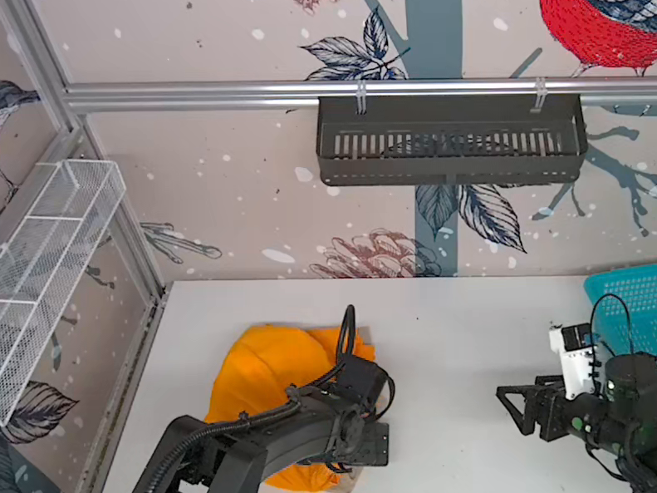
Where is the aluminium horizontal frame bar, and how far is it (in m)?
(82, 94), 0.938 m
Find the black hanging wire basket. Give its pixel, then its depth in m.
(539, 136), 0.952 m
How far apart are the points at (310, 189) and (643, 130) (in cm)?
59.1
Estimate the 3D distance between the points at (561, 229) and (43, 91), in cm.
91.0
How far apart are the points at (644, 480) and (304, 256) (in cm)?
81.1
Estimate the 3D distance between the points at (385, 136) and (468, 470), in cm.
54.4
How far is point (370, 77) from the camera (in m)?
0.955
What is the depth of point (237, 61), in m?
0.925
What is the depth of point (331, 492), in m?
0.930
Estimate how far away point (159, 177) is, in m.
1.088
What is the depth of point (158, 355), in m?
1.130
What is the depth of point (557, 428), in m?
0.764
